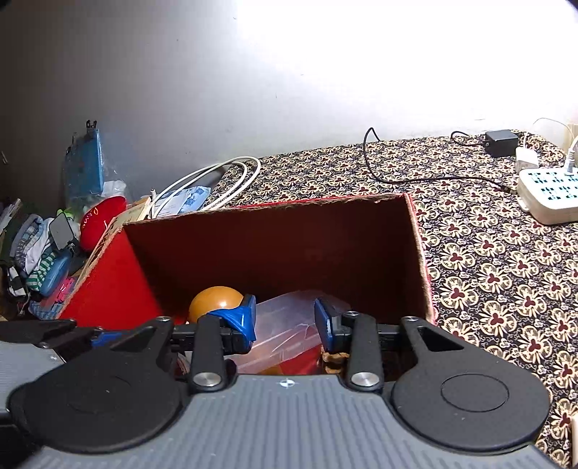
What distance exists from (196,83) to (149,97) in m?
0.144

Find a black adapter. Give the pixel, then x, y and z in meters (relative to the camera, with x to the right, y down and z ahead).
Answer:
[500, 143], at (0.380, -0.166, 0.351)

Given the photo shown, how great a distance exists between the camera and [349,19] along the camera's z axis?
1.201 feet

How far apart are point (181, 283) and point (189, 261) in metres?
0.048

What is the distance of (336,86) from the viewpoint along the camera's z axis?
18.32 inches

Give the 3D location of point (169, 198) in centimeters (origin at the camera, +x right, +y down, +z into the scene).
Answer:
(-28.2, -8.9, 59.4)

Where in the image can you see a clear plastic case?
[285,324]

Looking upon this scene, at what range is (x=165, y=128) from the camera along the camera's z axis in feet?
1.944

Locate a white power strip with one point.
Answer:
(549, 194)

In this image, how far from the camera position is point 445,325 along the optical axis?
0.214 metres

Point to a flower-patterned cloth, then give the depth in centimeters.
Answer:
(487, 252), 25.3 centimeters

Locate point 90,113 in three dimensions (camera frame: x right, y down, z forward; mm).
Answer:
(-590, -365, 581)

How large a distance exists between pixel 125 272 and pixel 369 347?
0.281m

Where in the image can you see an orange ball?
[213,301]

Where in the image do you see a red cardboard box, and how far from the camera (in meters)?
(111, 288), 0.240 meters

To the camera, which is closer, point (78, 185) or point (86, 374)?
point (86, 374)

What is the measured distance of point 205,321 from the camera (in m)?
0.089

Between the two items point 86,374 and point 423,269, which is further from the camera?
point 423,269

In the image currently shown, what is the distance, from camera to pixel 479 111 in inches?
16.10

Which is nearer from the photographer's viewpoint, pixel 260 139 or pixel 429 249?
pixel 429 249

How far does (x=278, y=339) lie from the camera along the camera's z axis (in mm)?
206

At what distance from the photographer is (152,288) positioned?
0.299 metres

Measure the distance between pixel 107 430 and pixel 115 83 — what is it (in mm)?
775
